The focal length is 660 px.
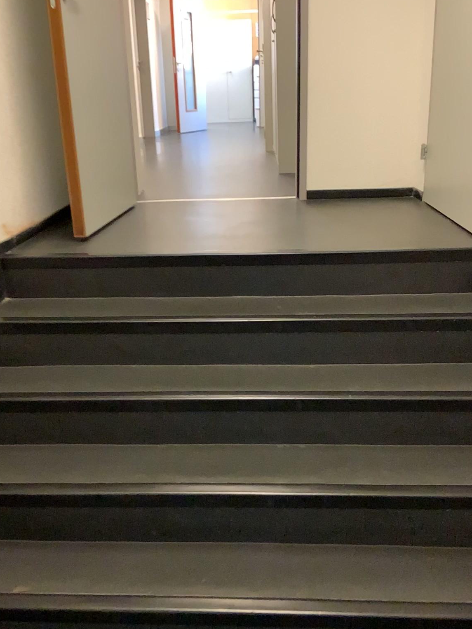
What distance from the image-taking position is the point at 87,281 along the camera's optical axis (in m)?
2.50

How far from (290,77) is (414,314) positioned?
108 inches

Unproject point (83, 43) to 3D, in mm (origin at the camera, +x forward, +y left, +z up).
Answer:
(2811, 647, 1155)

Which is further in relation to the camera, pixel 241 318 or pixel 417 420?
pixel 241 318

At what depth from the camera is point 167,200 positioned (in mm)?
3518

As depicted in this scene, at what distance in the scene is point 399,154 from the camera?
3.50 m

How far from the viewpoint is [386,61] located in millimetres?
3380

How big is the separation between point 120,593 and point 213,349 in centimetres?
87

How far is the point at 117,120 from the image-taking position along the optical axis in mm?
3008

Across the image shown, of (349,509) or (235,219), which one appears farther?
(235,219)

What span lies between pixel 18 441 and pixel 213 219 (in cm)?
144

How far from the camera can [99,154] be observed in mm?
2934

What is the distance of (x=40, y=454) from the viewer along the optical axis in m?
2.08

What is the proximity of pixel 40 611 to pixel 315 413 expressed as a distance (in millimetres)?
962

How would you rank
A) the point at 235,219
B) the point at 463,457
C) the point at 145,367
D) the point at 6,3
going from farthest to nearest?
the point at 235,219
the point at 6,3
the point at 145,367
the point at 463,457

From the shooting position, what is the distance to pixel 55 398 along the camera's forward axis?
2118 millimetres

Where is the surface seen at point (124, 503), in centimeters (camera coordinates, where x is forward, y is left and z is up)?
(191, 33, -55)

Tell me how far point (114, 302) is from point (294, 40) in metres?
2.73

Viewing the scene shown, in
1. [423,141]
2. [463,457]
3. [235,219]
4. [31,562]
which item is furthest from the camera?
[423,141]

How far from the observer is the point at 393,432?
6.74 feet

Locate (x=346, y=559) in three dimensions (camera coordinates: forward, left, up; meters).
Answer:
(1.82, -0.31, -0.68)

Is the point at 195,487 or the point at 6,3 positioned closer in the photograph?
the point at 195,487

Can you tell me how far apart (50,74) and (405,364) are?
2.14m
